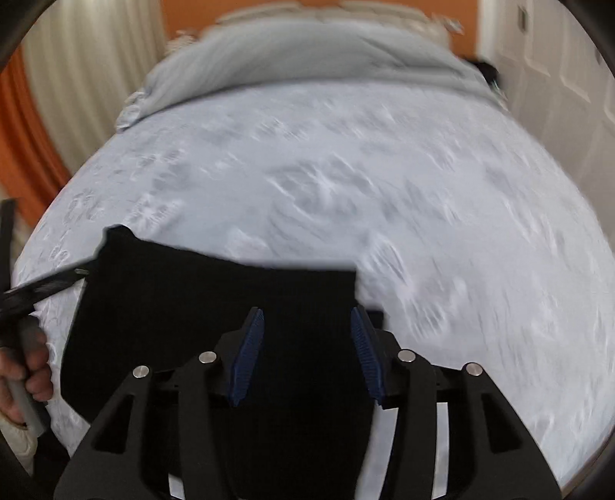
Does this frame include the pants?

yes

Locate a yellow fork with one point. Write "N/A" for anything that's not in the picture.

N/A

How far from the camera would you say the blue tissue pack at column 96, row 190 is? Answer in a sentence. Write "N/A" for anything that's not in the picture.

N/A

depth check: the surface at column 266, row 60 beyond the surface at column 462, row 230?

yes

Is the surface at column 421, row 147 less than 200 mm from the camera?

no

